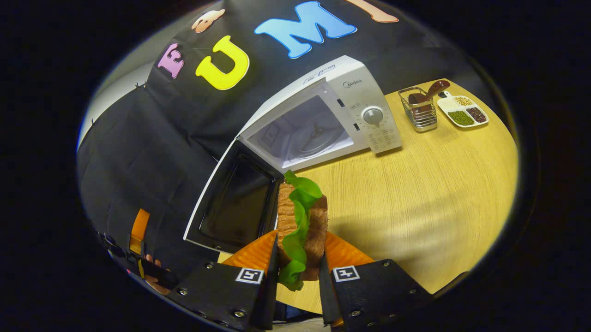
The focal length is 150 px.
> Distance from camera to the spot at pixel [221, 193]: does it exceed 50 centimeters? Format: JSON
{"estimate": false}
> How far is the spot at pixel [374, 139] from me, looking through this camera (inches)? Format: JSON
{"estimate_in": 11.7}
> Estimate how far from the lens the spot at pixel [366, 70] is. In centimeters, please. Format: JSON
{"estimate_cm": 18.2}
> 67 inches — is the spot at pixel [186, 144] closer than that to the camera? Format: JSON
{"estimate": true}
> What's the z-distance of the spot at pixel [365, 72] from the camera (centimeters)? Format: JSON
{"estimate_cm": 18.6}
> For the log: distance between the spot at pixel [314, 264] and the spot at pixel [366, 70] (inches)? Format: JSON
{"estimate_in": 12.5}
